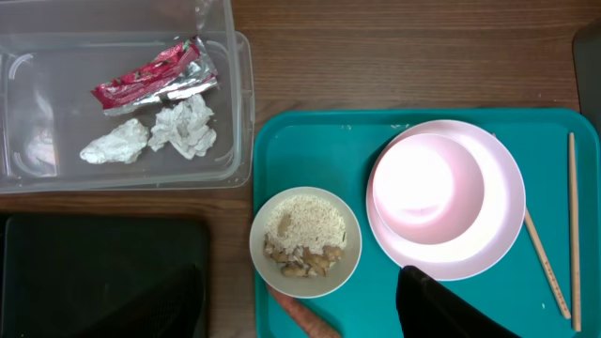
jaw alignment to the red-and-silver wrapper located at [178, 75] - 14 cm to the left; 2 cm up.
claw alignment to the bowl located at [314, 286] - 1 cm to the right; 19 cm down.
tool tip to the red-and-silver wrapper located at [178, 75] along axis - 28 cm.
distance, fingertips to the teal tray located at [320, 146] - 28 cm.
